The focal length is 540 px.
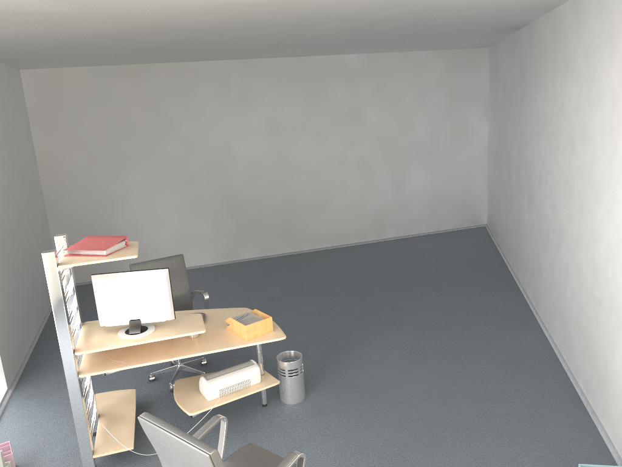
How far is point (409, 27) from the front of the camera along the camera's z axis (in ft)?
17.6

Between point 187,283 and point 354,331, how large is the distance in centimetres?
179

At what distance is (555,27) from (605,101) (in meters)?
1.53

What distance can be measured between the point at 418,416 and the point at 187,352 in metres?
1.78

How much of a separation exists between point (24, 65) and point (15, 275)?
8.86ft

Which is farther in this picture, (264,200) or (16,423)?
(264,200)

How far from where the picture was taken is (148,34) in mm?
4624

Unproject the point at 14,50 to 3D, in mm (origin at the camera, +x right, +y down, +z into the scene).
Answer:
(-2762, -1705, 5014)

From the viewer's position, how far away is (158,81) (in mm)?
7502

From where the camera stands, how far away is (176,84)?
7579mm

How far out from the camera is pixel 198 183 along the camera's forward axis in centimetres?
795

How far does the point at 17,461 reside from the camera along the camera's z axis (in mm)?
3846

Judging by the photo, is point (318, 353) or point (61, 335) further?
point (318, 353)

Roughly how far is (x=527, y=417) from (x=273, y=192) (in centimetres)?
525

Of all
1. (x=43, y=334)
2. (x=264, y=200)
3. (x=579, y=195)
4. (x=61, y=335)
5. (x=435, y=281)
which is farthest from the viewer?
(x=264, y=200)

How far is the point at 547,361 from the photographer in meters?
4.72

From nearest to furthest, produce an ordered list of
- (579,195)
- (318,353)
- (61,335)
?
(61,335), (579,195), (318,353)

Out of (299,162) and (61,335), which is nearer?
(61,335)

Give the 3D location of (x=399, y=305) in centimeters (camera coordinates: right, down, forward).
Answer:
(102, 83, 620)

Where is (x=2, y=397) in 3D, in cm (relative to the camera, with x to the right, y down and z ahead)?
(-266, 141, 465)

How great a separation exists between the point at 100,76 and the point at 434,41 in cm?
446

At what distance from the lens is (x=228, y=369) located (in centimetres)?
405

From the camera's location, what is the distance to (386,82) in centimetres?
845
